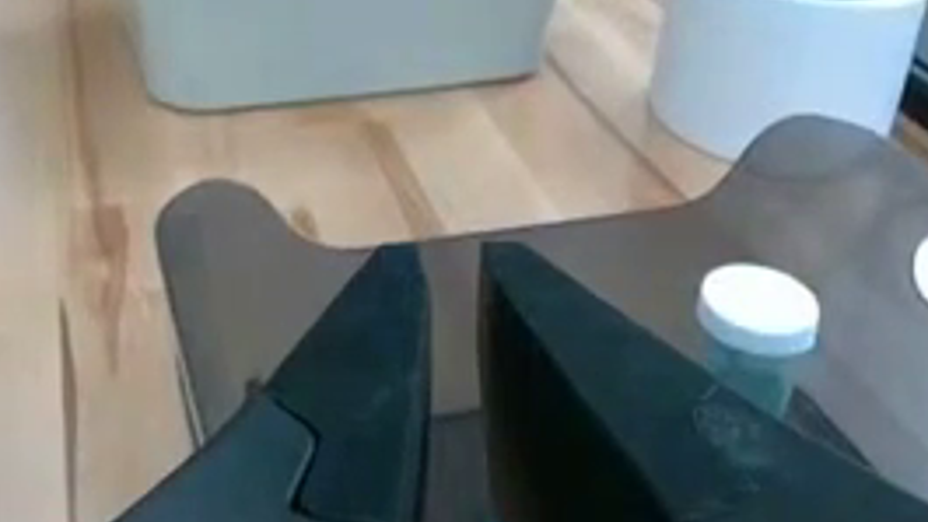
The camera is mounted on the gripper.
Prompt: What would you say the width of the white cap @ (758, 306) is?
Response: 3 centimetres.

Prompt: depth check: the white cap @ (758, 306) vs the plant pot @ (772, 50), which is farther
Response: The plant pot.

